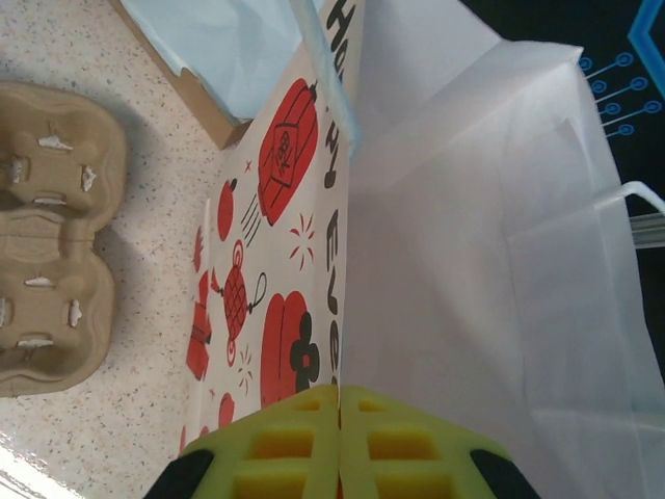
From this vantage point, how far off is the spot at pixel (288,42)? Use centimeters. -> Looks like 39.1 centimeters.
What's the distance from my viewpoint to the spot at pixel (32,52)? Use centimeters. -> 32.2 centimeters from the camera.
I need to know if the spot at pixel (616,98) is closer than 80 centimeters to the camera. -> yes
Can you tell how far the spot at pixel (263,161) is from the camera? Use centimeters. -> It's 18.4 centimeters away.
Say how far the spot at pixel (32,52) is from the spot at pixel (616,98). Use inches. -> 25.3 inches
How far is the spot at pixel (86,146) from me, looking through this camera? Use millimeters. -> Roughly 328 millimeters.
